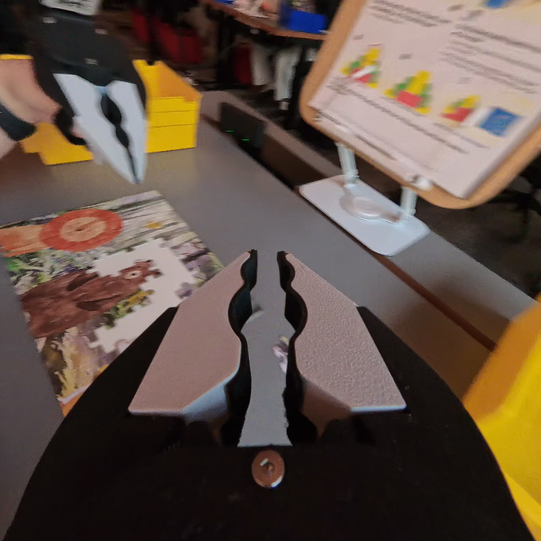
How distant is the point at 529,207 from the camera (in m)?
1.978

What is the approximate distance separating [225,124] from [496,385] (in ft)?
2.291

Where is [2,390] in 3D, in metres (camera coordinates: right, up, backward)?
(-0.239, -0.108, -0.242)

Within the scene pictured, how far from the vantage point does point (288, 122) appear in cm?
260.2

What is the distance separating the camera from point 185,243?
15.84 inches

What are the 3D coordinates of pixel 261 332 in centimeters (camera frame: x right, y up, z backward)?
(-1.0, -7.5, -32.5)

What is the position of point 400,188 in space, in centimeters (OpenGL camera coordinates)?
(101.9, 63.9, -215.8)

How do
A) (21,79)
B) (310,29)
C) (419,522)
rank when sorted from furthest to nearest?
(310,29), (21,79), (419,522)

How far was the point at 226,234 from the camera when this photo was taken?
0.432 metres

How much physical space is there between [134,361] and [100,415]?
0.016 meters

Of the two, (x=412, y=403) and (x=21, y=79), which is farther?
(x=21, y=79)

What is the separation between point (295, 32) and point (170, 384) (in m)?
2.534

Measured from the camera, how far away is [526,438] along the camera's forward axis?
11.38 inches

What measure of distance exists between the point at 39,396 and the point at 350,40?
0.585 m

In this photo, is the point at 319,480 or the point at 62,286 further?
the point at 62,286

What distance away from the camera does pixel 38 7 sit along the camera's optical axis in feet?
0.782

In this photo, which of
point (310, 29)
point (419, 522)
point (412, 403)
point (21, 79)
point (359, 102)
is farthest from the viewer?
point (310, 29)

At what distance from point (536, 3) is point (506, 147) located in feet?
0.436

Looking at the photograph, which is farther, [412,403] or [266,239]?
[266,239]

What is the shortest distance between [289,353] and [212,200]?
1.458ft

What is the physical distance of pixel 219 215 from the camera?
46.0 centimetres

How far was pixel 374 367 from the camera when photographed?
0.239 feet

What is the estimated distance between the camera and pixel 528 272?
1738 mm
